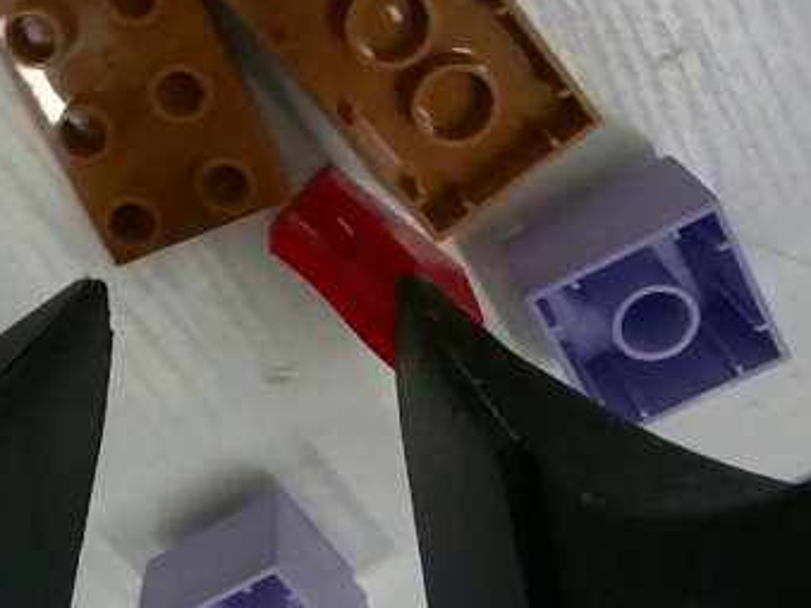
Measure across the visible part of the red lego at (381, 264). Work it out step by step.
Actual size ≈ 1.7 cm
Endpoints: (337, 310), (412, 233)
Size in the image = √((412 - 337)² + (310 - 233)²) = 107 px
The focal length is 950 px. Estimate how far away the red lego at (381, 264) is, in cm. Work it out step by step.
Distance = focal length · actual size / size in the image = 950 · 1.7 / 107 = 15.1 cm
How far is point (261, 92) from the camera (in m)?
0.15
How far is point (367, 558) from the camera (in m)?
0.19
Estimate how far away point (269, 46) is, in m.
0.14
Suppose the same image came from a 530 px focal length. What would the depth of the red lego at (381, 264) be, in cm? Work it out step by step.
Distance = focal length · actual size / size in the image = 530 · 1.7 / 107 = 8.4 cm
